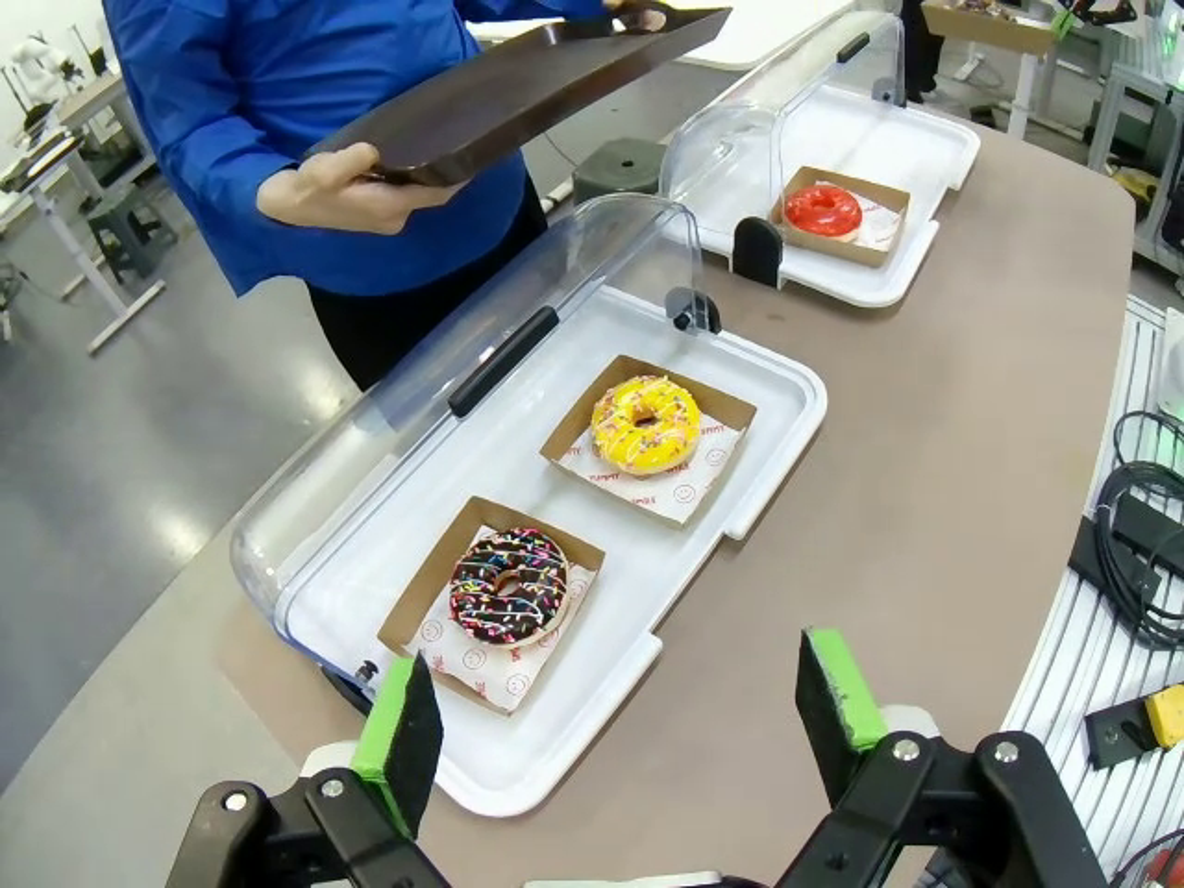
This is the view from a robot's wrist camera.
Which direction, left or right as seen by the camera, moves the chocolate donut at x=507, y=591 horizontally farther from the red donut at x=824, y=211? left
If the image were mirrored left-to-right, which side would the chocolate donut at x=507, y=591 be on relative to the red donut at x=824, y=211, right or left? right
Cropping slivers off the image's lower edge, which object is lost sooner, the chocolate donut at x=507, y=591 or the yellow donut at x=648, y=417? the chocolate donut
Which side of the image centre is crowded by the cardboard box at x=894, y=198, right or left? right
